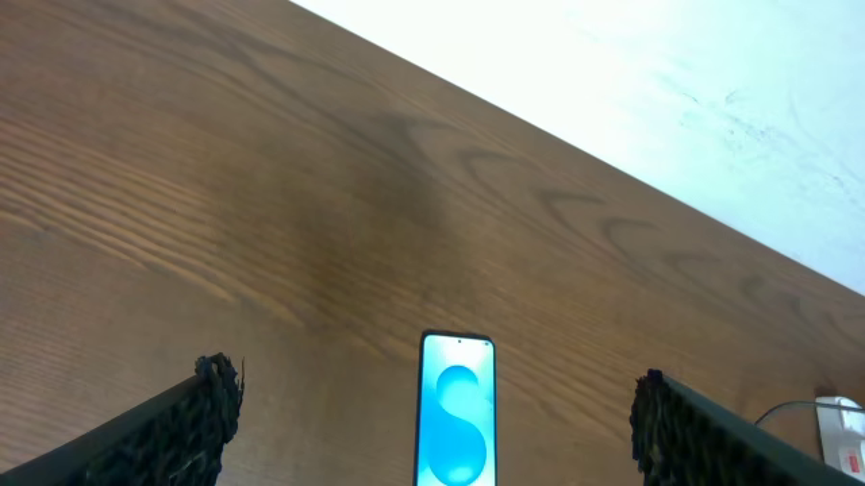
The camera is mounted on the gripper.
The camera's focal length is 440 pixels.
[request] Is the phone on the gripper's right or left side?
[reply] Confirmed: right.
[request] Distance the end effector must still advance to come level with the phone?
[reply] 20.7 centimetres or so.
